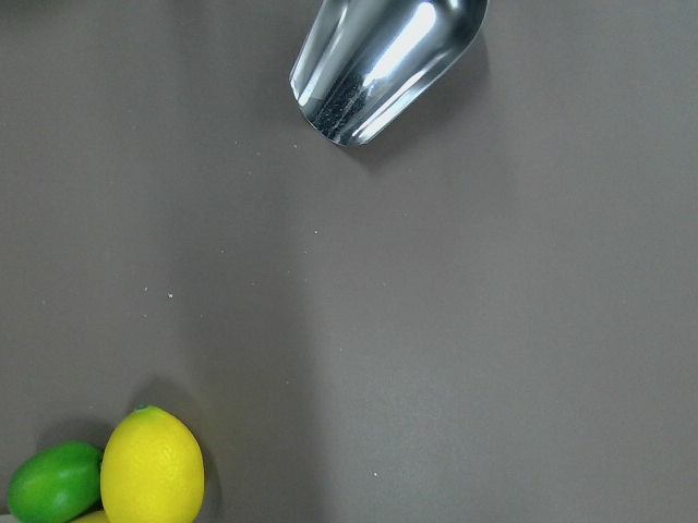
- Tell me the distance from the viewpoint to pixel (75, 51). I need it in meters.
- 0.376 m
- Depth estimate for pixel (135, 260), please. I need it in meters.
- 0.379 m
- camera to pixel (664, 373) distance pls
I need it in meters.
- 0.355 m
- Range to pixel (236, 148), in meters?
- 0.370 m
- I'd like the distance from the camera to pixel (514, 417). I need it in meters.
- 0.364 m
